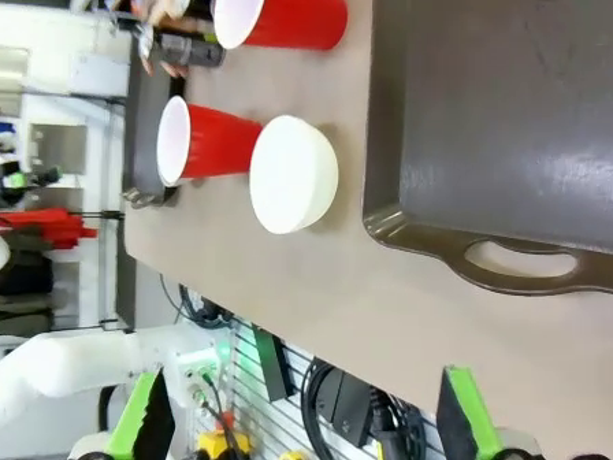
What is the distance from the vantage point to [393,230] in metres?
0.401

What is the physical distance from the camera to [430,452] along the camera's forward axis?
1.832 ft

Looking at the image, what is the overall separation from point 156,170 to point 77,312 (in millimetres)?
3905

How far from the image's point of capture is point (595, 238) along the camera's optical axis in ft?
0.888

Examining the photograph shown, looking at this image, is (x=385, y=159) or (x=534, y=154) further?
(x=385, y=159)

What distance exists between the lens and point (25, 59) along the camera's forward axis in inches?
146.45

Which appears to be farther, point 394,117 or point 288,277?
point 288,277

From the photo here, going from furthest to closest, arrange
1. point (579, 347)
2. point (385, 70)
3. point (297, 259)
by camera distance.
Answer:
point (297, 259)
point (385, 70)
point (579, 347)

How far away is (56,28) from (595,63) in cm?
463.5

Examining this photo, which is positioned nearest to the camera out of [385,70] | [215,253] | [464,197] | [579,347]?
[579,347]

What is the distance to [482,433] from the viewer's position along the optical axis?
0.325ft

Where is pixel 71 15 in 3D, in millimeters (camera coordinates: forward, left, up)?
(3866, 2114, 1955)

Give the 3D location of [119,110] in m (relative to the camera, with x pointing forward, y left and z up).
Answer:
(4.273, 1.718, 1.113)

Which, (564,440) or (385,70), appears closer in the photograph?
(564,440)

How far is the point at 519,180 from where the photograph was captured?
31.7 cm

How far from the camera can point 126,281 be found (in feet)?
13.702

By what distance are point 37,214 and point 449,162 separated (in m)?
4.253

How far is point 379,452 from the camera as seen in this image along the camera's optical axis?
57.0 centimetres

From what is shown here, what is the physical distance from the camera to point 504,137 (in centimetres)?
32.6

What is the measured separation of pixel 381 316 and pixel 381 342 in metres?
0.024

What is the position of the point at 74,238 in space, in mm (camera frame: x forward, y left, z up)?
(4110, 2073, -72)

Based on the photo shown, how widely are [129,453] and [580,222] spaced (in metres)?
0.285

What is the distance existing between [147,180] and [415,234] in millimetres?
657
